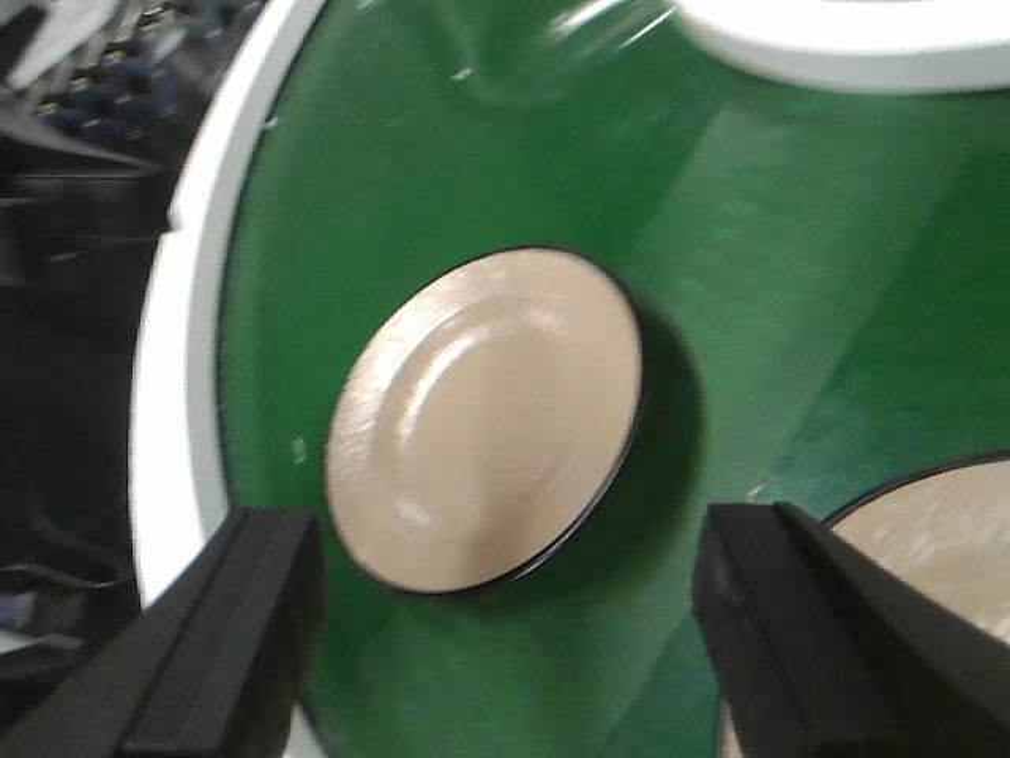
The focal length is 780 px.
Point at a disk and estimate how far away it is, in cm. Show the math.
Pixel: (483, 419)
Edge pixels: (365, 569), (601, 273)
Size in pixels = sqrt((601 - 365)^2 + (569 - 273)^2) = 379 px
Actual size: about 21.2 cm
Depth = focal length * actual size / size in pixels = 780 * 21.2 / 379 = 43.6 cm
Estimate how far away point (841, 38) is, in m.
0.459
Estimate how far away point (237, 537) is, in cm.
10.5
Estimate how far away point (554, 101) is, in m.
0.637
